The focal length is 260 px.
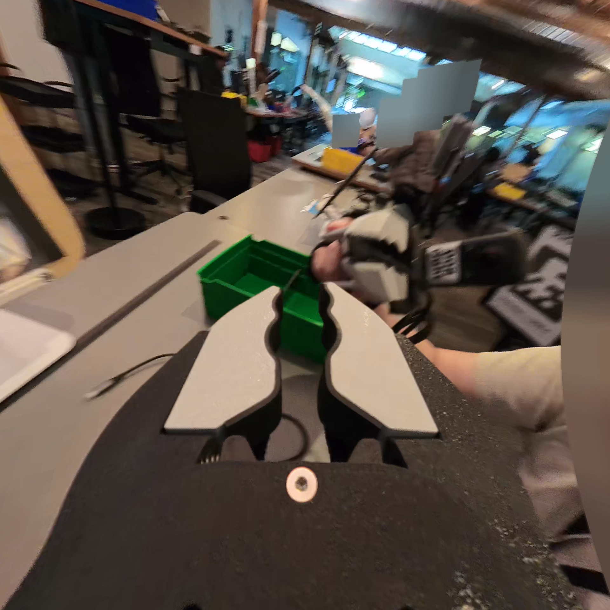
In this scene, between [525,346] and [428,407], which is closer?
[428,407]

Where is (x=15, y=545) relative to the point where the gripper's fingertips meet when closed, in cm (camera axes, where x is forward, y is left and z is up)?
(9.2, 26.5, -23.0)

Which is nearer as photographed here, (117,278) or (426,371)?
(426,371)

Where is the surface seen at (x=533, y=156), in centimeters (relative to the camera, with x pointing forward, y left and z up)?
(481.4, -430.6, 278.8)

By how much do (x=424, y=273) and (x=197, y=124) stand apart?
1.413m

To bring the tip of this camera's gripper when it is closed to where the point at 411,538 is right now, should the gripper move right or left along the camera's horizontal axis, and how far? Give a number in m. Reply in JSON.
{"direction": "right", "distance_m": 0.019}

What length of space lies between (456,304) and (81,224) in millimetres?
3098

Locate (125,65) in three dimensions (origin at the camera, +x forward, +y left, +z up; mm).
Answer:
(1974, 1383, 1849)

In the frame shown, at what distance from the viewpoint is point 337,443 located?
37.6cm

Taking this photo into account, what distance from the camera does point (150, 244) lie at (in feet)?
2.114

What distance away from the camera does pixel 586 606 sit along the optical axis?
0.275m

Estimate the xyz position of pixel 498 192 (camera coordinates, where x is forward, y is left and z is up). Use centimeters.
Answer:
(361.0, -273.6, 158.4)

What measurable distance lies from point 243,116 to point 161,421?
5.931ft

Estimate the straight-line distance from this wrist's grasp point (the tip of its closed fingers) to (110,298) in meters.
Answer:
0.495

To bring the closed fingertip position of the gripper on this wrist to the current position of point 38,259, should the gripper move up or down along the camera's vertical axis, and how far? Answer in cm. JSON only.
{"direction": "up", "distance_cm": 4.6}

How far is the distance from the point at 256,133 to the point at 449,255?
514.4 centimetres

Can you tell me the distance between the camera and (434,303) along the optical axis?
2.271m

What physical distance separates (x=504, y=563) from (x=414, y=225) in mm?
243

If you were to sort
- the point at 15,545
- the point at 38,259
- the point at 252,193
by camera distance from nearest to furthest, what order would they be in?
the point at 15,545
the point at 38,259
the point at 252,193

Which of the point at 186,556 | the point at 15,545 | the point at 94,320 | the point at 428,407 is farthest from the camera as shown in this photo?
the point at 94,320

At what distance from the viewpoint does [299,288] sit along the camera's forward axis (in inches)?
25.00

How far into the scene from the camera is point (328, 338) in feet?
0.339

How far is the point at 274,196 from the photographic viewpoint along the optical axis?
1254 mm

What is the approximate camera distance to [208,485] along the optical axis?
4.9cm

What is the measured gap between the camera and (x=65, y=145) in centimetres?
177.1

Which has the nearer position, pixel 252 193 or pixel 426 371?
pixel 426 371

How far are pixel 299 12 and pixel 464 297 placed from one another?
6366 millimetres
